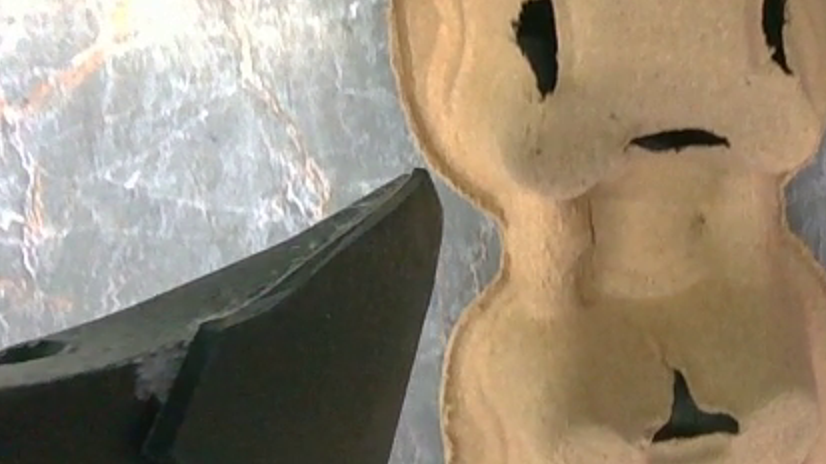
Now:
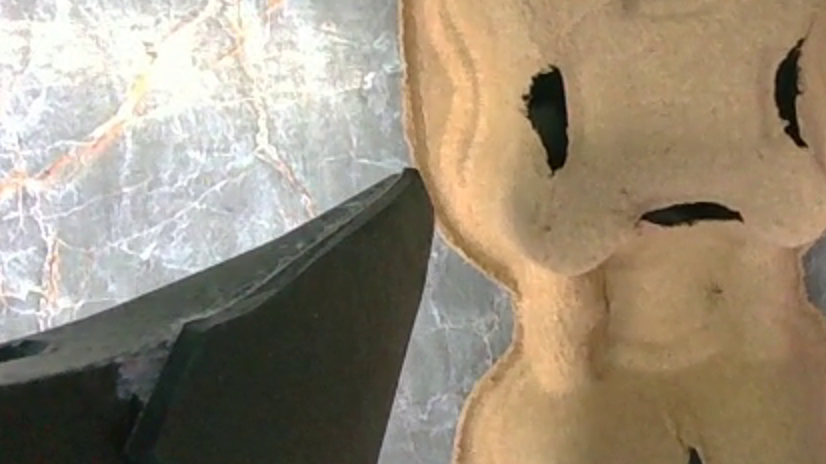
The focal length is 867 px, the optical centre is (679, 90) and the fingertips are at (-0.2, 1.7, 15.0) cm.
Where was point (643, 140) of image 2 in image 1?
[632, 65]
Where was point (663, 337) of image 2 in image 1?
[647, 265]
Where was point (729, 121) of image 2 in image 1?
[717, 47]
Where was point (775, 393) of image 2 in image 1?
[757, 318]
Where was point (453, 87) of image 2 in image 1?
[439, 16]
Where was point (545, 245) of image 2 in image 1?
[535, 168]
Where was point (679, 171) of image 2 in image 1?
[668, 96]
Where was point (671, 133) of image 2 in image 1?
[660, 59]
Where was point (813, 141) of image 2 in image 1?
[798, 69]
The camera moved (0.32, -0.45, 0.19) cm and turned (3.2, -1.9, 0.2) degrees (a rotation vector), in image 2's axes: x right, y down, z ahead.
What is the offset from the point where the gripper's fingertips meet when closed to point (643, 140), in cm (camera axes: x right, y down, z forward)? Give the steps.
Same point in image 1: (632, 65)
Lens distortion: small
Corrected for the turn = (632, 65) rotated by (-3.2, 1.9, -0.2) degrees = (661, 114)
Parallax in y = 114 - 140 = -26 px
Pixels from centre = 114 - 90 = 24 px
Depth = (focal length * move down - pixels from centre * move ahead) / parallax = (867 * (-0.45) - 24 * 0.19) / (-26) = (-390.15 - 4.56) / (-26) = -394.71 / (-26) = 15.2 cm
Right of the camera = (x - centre x) * depth / focal length = (643 - 679) * 15.2 / 867 = -0.6 cm
Down from the camera = (y - centre y) * depth / focal length = (140 - 90) * 15.2 / 867 = 0.9 cm
From the fingertips = (right, down, depth) - fingertips = (-0.6, 0.9, 15.2) - (-0.2, 1.7, 15.0) = (-0.4, -0.8, 0.2) cm
Would closing now pinch that exact spot? maybe
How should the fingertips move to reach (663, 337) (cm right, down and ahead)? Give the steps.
Same point in image 1: (647, 265)
Lens distortion: small
Corrected for the turn = (647, 265) rotated by (-3.2, 1.9, -0.2) degrees = (676, 316)
Parallax in y = 316 - 337 = -21 px
Pixels from centre = 316 - 90 = 226 px
Depth = (focal length * move down - pixels from centre * move ahead) / parallax = (867 * (-0.45) - 226 * 0.19) / (-21) = (-390.15 - 42.94) / (-21) = -433.09 / (-21) = 20.6 cm
Right of the camera = (x - centre x) * depth / focal length = (663 - 679) * 20.6 / 867 = -0.4 cm
Down from the camera = (y - centre y) * depth / focal length = (337 - 90) * 20.6 / 867 = 5.9 cm
From the fingertips = (right, down, depth) - fingertips = (-0.4, 5.9, 20.6) - (-0.2, 1.7, 15.0) = (-0.2, 4.2, 5.6) cm
Would closing now pinch that exact spot? no
